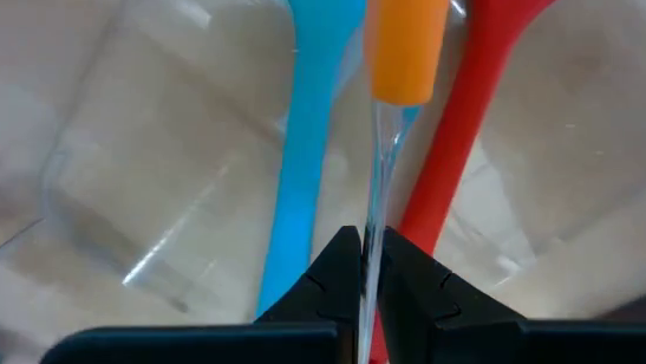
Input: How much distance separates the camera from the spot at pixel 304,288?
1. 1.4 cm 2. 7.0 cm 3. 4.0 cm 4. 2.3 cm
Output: 2
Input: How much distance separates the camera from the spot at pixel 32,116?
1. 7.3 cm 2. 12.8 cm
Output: 2
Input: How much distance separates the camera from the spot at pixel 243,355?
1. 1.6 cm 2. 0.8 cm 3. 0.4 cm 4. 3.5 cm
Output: 4
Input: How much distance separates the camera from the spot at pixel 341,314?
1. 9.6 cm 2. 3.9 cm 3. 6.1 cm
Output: 3
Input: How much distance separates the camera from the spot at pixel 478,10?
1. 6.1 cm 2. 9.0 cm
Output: 2
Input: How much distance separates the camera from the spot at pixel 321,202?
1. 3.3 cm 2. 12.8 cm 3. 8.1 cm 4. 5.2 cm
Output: 2
